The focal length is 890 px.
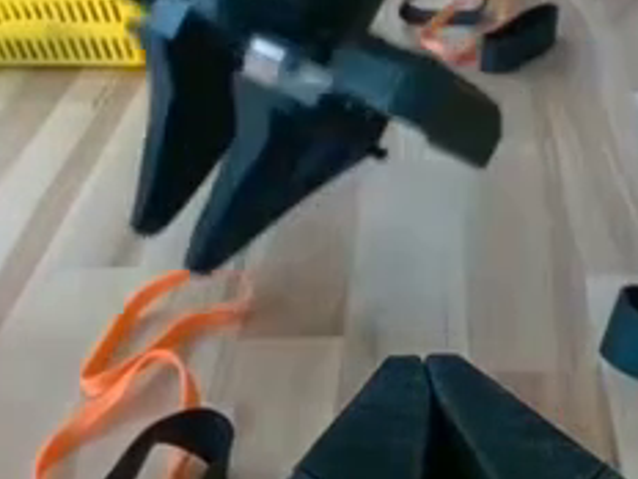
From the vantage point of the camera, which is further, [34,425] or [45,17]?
[45,17]

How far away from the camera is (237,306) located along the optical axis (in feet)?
1.108

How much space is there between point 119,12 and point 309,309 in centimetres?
25.2

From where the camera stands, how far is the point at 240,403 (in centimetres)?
29.9

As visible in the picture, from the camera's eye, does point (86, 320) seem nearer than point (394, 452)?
No

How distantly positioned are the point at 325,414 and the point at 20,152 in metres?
0.251

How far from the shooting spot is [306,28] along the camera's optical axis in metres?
0.287

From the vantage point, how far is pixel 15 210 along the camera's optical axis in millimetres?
416

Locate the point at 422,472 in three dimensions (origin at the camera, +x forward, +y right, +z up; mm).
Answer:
(73, 9, -19)

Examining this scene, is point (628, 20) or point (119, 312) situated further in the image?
point (628, 20)

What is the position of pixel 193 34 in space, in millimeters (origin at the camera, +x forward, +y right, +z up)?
(325, -45, 74)

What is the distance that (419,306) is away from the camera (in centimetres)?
32.7

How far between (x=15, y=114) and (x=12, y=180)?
2.84 inches

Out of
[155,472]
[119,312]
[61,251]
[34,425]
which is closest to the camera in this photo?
[155,472]

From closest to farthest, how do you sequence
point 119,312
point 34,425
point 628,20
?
point 34,425, point 119,312, point 628,20

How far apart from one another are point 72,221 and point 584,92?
25.5 centimetres

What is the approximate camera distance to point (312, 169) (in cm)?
31.3

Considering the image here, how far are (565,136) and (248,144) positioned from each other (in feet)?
0.589

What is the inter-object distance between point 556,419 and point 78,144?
0.291 m

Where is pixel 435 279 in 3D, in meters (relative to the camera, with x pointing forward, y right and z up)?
(0.340, 0.045, -0.015)

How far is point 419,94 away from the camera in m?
0.248

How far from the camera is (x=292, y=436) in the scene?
28.4cm

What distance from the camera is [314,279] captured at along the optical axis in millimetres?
349
